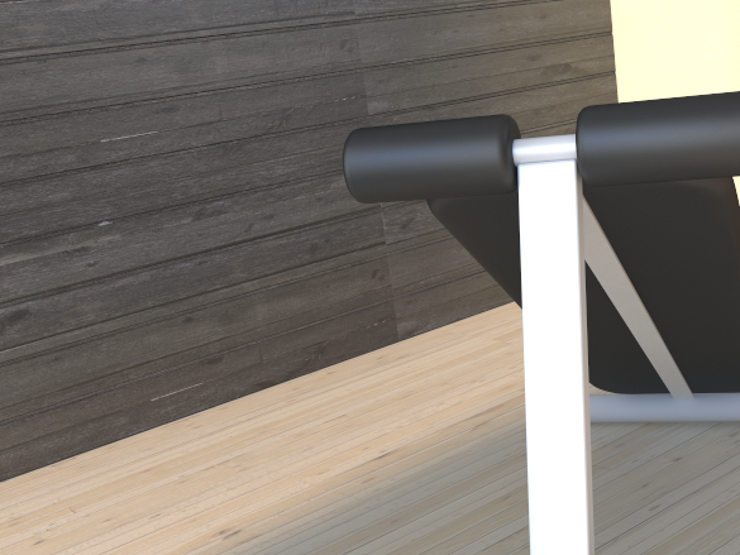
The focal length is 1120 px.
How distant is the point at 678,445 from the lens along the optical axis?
84.7 inches

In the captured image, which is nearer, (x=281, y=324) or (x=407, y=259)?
(x=281, y=324)

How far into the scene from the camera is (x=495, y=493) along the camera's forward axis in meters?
2.05

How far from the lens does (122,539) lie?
6.87 ft

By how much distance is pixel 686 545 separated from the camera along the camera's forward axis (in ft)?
5.74

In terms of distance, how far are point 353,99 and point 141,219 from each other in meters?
0.69

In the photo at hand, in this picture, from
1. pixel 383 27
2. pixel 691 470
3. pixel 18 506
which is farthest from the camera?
pixel 383 27

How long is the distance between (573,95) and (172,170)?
4.68ft

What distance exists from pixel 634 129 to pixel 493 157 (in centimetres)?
14

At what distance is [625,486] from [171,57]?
144cm

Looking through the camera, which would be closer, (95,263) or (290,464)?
(290,464)

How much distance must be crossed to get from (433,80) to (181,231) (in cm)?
89

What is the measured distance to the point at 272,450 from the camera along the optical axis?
8.03ft

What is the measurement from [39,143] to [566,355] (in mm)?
1679

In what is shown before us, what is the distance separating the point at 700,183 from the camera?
3.85 feet

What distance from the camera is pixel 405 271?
10.4 ft

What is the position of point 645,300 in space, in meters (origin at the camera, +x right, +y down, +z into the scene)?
(0.40, 0.03, 1.60)

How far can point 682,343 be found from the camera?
1811 millimetres

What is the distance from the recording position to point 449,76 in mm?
3201

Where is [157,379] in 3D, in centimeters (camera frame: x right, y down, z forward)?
(-51, 25, 271)

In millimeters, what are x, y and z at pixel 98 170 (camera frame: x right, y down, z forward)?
(-611, -241, 2576)

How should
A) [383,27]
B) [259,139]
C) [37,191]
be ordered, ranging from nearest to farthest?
[37,191] → [259,139] → [383,27]
